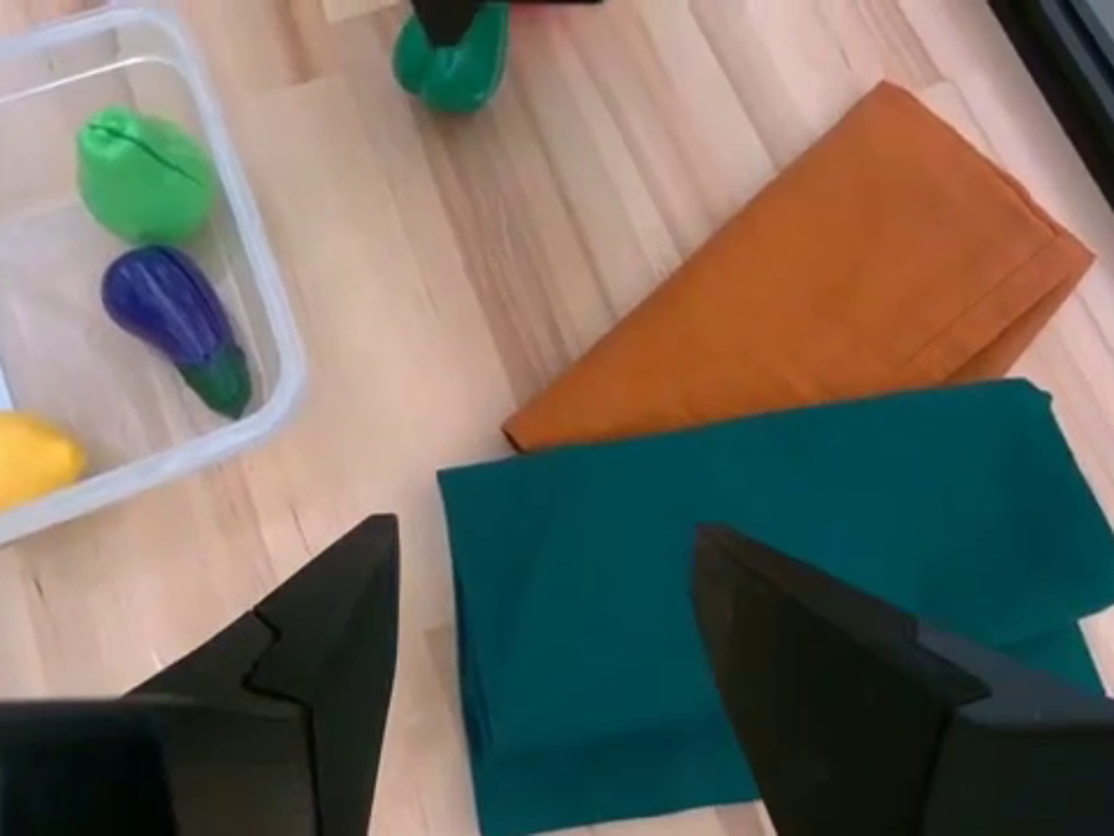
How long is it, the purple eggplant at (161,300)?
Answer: 2.5in.
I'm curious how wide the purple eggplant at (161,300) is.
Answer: 1.1in.
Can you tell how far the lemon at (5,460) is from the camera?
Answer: 10.1in.
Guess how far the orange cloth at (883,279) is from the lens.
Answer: 12.1in.
